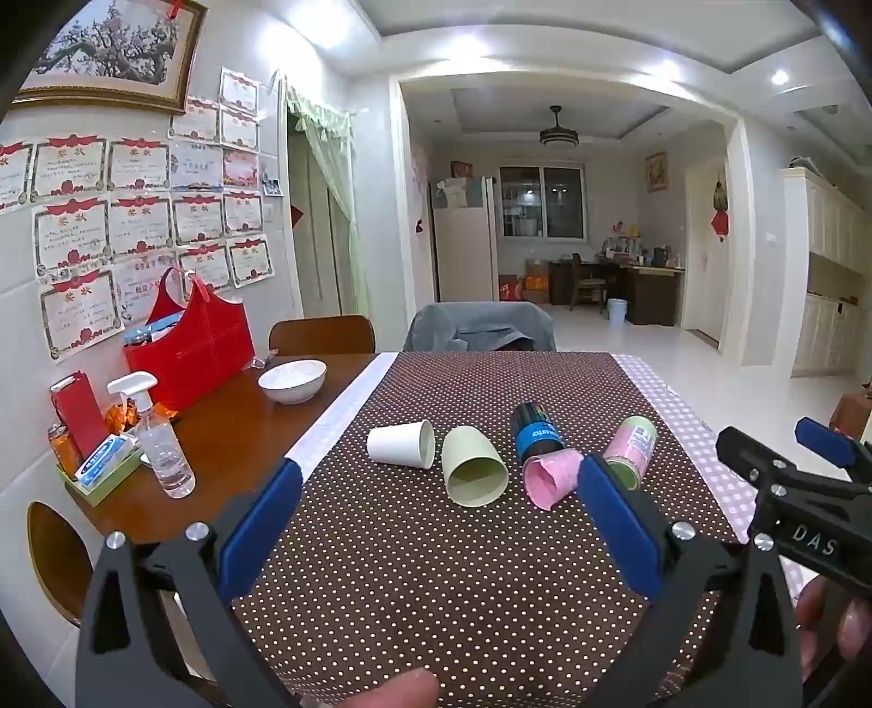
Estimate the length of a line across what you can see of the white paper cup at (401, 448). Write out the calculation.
Physical span ≈ 5.8 cm
Edges: (401, 425), (401, 464)
Span in pixels = 464 − 425 = 39 px
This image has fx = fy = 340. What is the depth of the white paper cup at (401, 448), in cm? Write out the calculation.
Depth = focal length × physical span / span in pixels = 340 × 5.8 / 39 = 50.6 cm
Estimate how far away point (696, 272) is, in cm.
304.0
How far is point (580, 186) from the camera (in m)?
4.321
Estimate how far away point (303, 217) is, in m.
2.227
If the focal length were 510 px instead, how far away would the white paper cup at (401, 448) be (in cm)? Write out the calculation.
Depth = focal length × physical span / span in pixels = 510 × 5.8 / 39 = 75.8 cm
